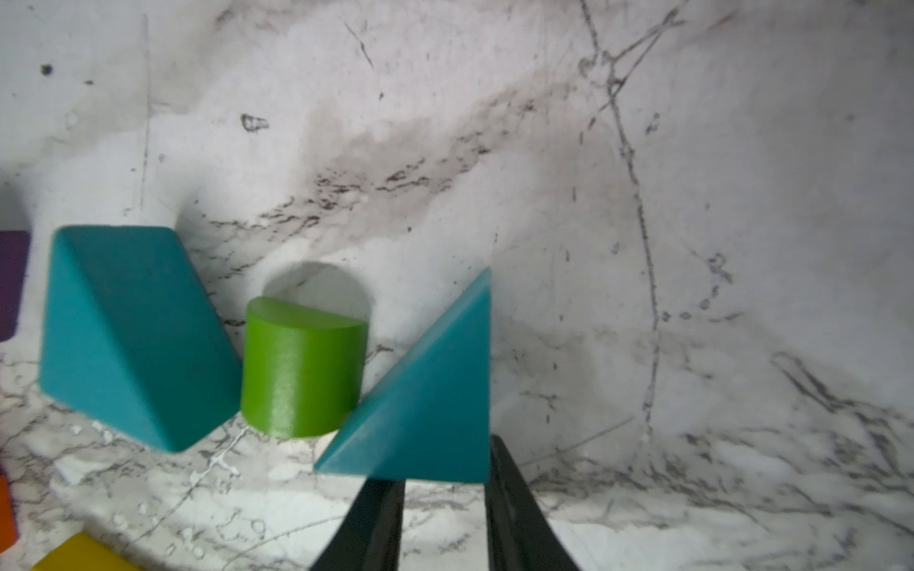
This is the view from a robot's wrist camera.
### gripper to the teal triangle located at <424, 415> move?? left right up down fwd back
Roughly is fine.
left: 1 cm, up: 3 cm, back: 1 cm

